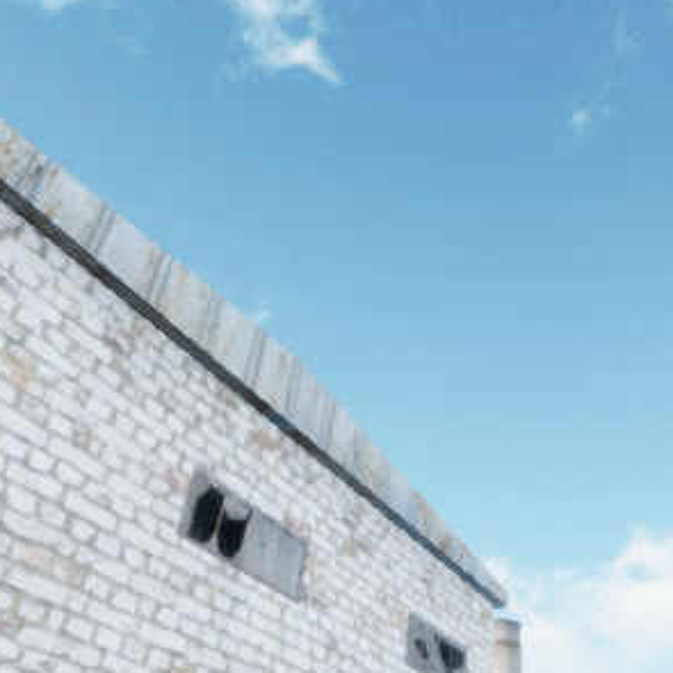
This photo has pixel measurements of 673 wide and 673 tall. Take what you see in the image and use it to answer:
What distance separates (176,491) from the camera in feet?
33.6

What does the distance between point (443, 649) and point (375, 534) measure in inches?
223

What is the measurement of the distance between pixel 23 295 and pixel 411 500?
9070 millimetres

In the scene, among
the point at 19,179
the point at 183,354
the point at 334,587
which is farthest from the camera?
the point at 334,587

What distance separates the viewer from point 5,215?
9189 mm

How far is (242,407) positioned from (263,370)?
0.69m

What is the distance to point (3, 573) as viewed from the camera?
7.89m

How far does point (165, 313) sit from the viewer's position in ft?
34.7

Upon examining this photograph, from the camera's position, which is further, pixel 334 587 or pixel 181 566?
pixel 334 587

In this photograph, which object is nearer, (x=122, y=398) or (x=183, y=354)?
(x=122, y=398)

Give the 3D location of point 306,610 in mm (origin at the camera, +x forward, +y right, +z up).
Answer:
(11868, -444, -4553)

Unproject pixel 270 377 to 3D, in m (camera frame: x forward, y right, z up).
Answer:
(12.23, -1.04, -0.73)

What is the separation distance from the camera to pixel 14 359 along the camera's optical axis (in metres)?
8.74

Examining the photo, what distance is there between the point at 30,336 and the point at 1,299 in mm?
523

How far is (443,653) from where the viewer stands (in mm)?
17738

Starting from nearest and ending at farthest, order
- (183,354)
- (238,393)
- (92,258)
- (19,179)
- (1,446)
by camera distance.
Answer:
(1,446) < (19,179) < (92,258) < (183,354) < (238,393)

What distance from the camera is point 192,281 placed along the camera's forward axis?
1125 centimetres

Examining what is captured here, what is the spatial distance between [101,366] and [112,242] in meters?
1.67

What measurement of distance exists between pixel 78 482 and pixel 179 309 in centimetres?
296

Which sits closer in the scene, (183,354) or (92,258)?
(92,258)

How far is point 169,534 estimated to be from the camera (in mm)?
9909

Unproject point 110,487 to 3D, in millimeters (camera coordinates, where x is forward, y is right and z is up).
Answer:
(9332, -2795, -1932)

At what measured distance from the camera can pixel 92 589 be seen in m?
8.70
